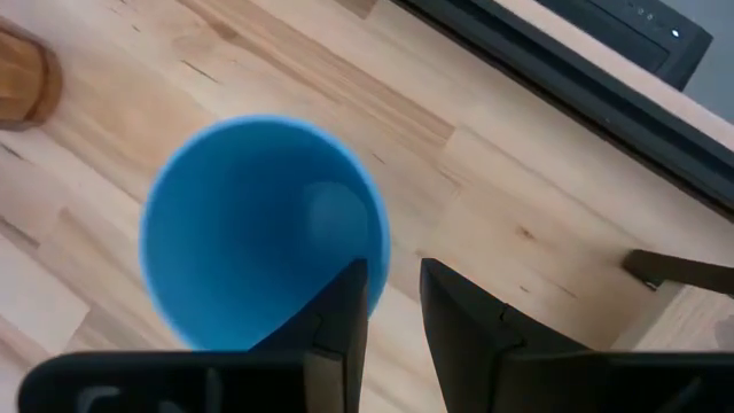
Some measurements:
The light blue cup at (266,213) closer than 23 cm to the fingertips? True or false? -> True
